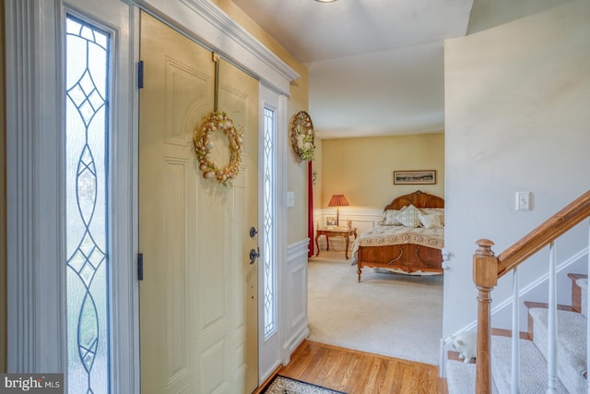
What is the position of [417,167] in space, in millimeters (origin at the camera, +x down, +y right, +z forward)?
(-592, 2451, 6156)

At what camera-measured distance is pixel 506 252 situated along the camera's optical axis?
1.26 metres

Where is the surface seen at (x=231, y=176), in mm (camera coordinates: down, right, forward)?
(-112, -349, 1694)

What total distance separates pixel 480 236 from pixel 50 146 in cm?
242

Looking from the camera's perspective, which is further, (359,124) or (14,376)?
(359,124)

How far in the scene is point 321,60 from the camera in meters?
2.60

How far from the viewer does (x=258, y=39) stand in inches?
80.0

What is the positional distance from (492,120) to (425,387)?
74.2 inches

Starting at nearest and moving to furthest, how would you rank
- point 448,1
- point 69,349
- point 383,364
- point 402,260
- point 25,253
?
point 25,253 → point 69,349 → point 448,1 → point 383,364 → point 402,260

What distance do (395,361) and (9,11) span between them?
113 inches

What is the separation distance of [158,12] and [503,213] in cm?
233

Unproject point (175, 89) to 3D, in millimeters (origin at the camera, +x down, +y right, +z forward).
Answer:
(-476, -531, 1364)

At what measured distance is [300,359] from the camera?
2.45 meters

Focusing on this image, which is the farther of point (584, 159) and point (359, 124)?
point (359, 124)

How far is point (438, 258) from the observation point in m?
4.15

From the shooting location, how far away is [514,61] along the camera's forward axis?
6.76 ft

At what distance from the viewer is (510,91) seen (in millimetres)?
2068

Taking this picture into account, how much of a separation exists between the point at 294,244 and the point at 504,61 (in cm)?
200

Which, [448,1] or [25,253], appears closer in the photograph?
[25,253]

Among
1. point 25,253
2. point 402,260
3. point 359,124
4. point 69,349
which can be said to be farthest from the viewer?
point 359,124

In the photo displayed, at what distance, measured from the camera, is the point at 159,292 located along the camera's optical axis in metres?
1.30

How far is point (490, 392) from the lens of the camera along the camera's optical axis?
1.28 m

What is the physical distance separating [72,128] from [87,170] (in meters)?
0.14
